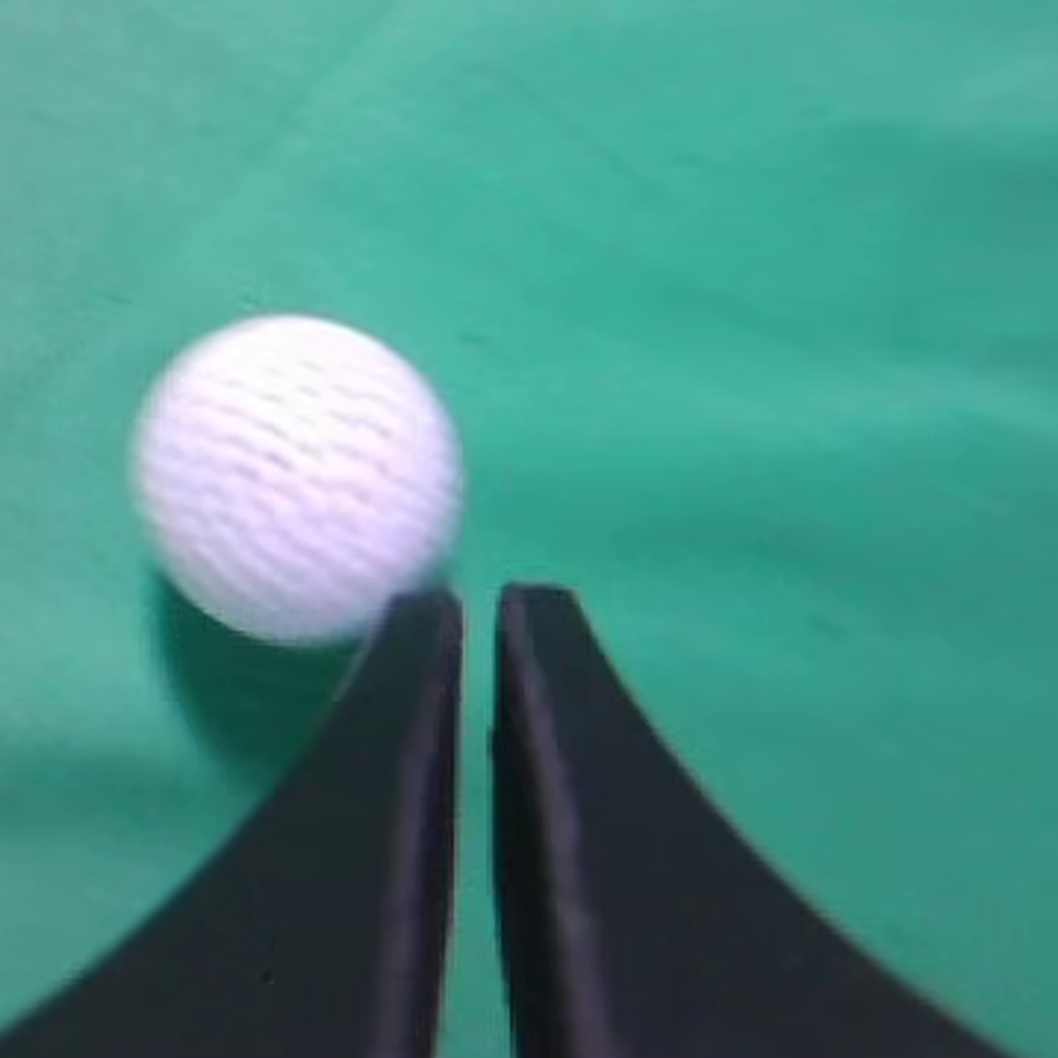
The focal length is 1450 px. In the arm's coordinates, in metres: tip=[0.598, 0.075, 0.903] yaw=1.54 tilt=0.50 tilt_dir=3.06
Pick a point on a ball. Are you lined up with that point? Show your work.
Ball: pixel (302, 475)
Spot straight below the gripper: (465, 621)
Error right in the picture ≈ -0.020 m
Error up in the picture ≈ 0.019 m
Picture right, in the arm's axes = (cos(yaw), sin(yaw)) = (cos(1.54), sin(1.54)) = (0.031, 1.000)
Picture up, in the arm's axes = (-sin(yaw), cos(yaw)) = (-1.000, 0.031)
Move = error right * picture right + error up * picture up = -0.020 * (0.031, 1.000) + 0.019 * (-1.000, 0.031) = (-0.020, -0.019) m
Target = tip + move = (0.598, 0.075) + (-0.020, -0.019) = (0.578, 0.056) m
Length of the move = sqrt((-0.020)^2 + (-0.019)^2) = 0.028 m
Lined up (within 0.02 m)? 0.028 >= 0.02, so no
